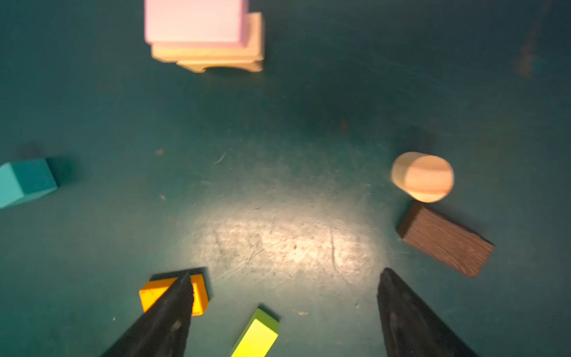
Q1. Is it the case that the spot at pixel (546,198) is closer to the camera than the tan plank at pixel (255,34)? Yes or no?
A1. no

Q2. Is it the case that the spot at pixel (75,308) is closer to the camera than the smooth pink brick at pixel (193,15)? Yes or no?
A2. no

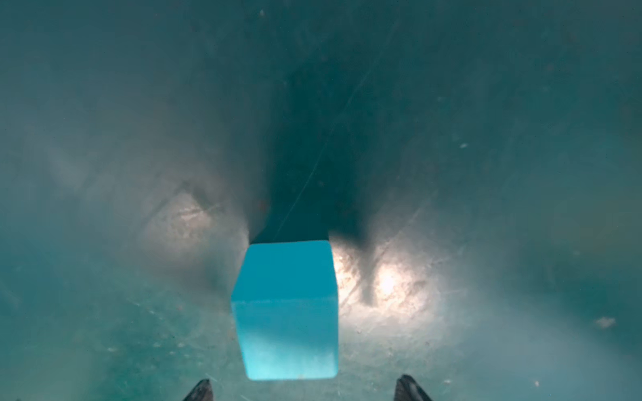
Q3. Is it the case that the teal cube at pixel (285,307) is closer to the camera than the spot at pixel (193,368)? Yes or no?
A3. yes

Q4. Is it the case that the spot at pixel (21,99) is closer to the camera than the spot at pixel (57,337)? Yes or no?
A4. yes

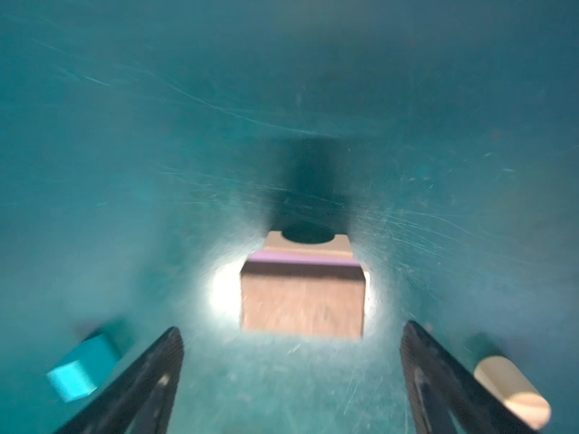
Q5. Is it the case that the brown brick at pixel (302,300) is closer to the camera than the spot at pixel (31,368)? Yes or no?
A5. yes

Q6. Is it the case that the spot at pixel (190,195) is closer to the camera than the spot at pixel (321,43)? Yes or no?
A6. no

